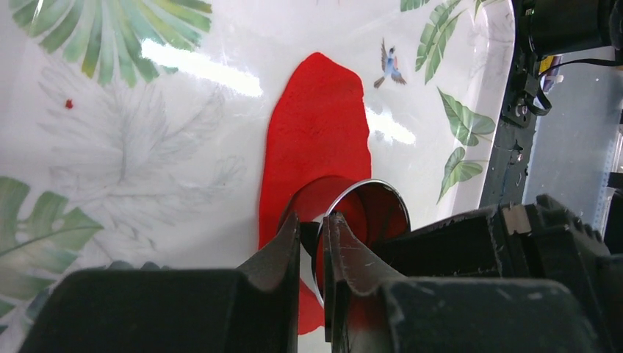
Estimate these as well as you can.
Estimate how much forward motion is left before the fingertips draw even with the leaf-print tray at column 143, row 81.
Something like 2.7 cm.
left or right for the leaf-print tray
Left.
